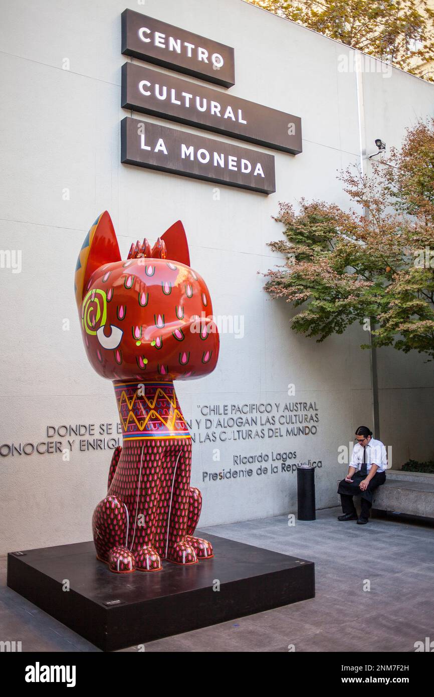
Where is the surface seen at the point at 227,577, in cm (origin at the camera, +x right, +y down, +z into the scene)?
(8, 168, 441)

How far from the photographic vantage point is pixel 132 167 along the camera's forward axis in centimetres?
772

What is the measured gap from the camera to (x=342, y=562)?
6.06 meters

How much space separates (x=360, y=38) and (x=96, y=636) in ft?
55.2

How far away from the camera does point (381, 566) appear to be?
589 centimetres

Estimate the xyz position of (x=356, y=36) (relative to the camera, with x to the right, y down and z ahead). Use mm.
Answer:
(3761, -8424, 16234)

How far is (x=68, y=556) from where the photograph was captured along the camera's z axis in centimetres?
509

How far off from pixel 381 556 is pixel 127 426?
3.25 metres

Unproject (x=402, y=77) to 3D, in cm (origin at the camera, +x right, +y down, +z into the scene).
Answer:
(355, -517, 1148)

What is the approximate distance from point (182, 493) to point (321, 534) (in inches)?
129

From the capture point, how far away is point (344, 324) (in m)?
9.16

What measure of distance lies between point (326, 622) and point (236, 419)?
13.7 feet

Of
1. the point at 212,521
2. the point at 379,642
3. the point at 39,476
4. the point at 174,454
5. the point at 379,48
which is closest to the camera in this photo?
the point at 379,642

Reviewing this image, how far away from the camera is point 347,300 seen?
328 inches

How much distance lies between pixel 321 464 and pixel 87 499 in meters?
3.92

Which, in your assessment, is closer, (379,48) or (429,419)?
(429,419)

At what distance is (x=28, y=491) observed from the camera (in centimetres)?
663

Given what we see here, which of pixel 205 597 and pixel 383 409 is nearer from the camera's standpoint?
pixel 205 597

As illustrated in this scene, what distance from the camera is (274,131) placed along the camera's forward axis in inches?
362

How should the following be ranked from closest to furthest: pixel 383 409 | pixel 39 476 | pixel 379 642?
1. pixel 379 642
2. pixel 39 476
3. pixel 383 409

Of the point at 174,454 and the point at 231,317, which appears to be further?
the point at 231,317

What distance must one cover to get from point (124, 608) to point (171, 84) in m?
6.76

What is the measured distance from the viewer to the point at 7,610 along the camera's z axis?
4.65 m
